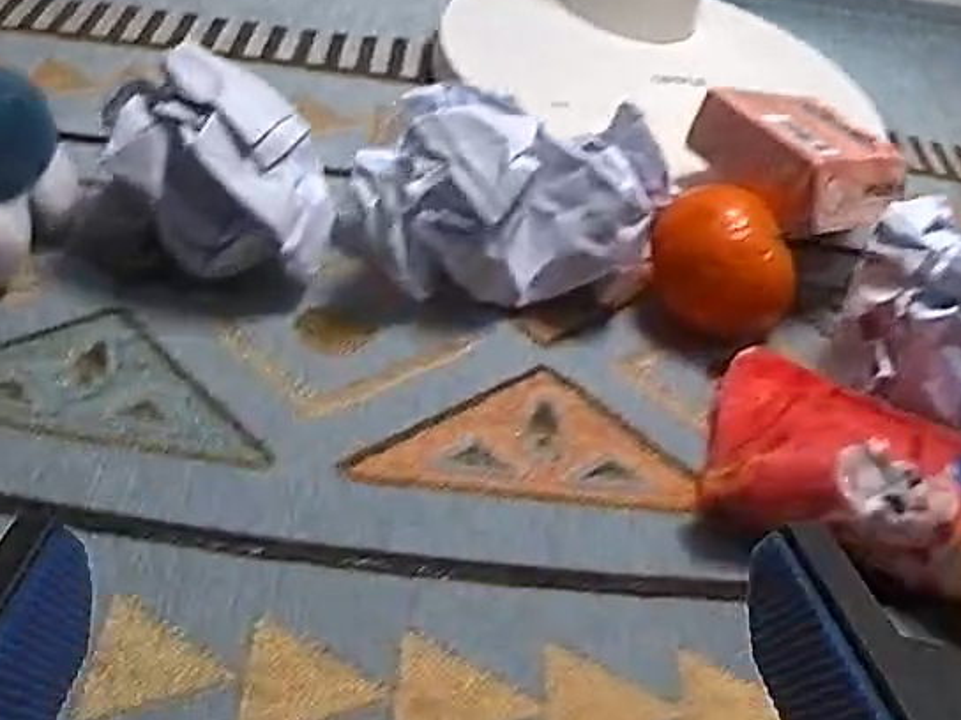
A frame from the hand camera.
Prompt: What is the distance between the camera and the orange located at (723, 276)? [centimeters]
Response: around 25.2 cm

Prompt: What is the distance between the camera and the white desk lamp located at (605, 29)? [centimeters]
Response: around 37.0 cm

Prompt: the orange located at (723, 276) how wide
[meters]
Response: around 0.035 m

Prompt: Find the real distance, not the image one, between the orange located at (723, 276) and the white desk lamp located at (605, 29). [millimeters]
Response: around 144 mm

